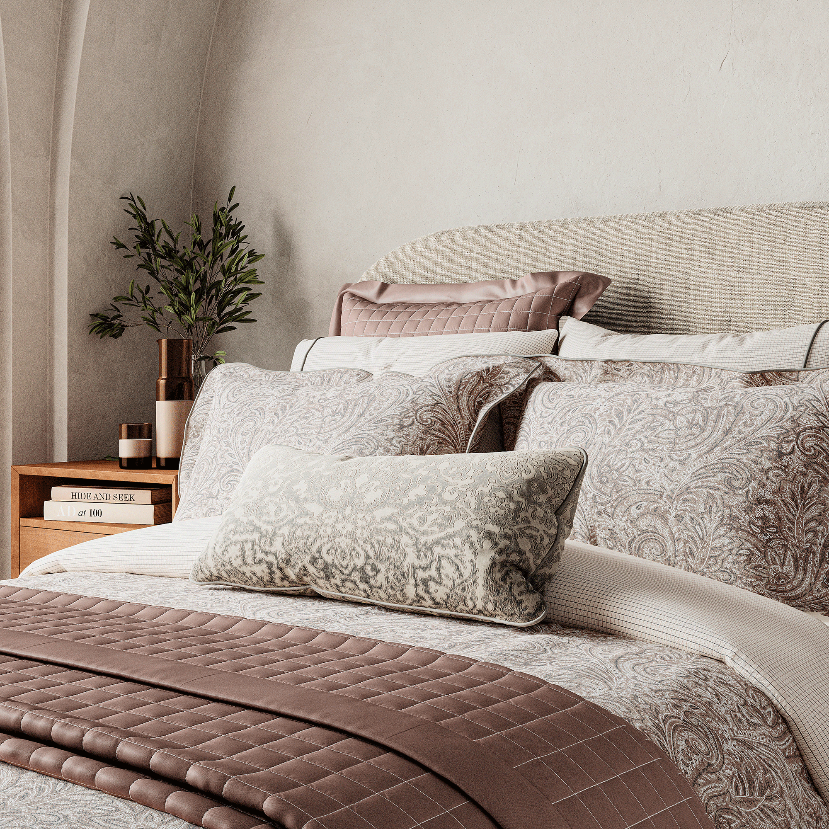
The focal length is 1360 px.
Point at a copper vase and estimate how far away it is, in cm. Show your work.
Location: (172, 400)
Endpoints: (167, 468), (177, 340)
Size in the image = √((177 − 167)² + (468 − 340)²) = 128 px
Actual size ≈ 32.3 cm
Depth = focal length × actual size ÷ size in the image = 1360 × 32.3 ÷ 128 = 343.2 cm
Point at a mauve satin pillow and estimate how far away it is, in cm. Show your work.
Location: (465, 306)
Endpoints: (330, 318), (609, 283)
Size in the image = √((609 − 330)² + (318 − 283)²) = 281 px
Actual size ≈ 64.1 cm
Depth = focal length × actual size ÷ size in the image = 1360 × 64.1 ÷ 281 = 310.2 cm
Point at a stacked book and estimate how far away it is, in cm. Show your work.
Location: (109, 504)
Endpoints: (43, 504), (170, 504)
Size in the image = 170 − 43 = 127 px
Actual size ≈ 31.5 cm
Depth = focal length × actual size ÷ size in the image = 1360 × 31.5 ÷ 127 = 337.3 cm
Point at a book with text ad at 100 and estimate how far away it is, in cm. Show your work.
Location: (107, 512)
Endpoints: (43, 510), (170, 514)
Size in the image = √((170 − 43)² + (514 − 510)²) = 127 px
Actual size ≈ 31.5 cm
Depth = focal length × actual size ÷ size in the image = 1360 × 31.5 ÷ 127 = 337.3 cm
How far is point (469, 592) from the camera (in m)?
2.184
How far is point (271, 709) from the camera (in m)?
1.881
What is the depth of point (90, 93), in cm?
367.3
